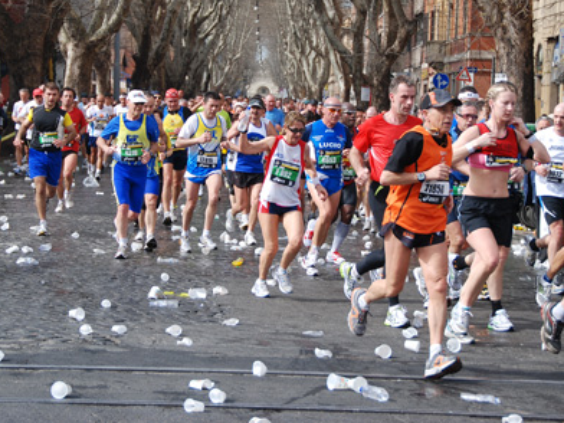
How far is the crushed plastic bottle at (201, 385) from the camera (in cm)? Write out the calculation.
Edges: (187, 385), (215, 384)
Actual span ≈ 15.2 cm
Apparent span = √((215 - 187)² + (385 - 384)²) = 28 px
Focal length ≈ 1020 px
Depth = focal length · actual span / apparent span = 1020 · 15.2 / 28 = 553.7 cm
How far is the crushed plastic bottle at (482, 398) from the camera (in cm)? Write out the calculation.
Edges: (459, 396), (500, 400)
Actual span ≈ 22.7 cm
Apparent span = √((500 - 459)² + (400 - 396)²) = 41 px
Depth = focal length · actual span / apparent span = 1020 · 22.7 / 41 = 564.7 cm
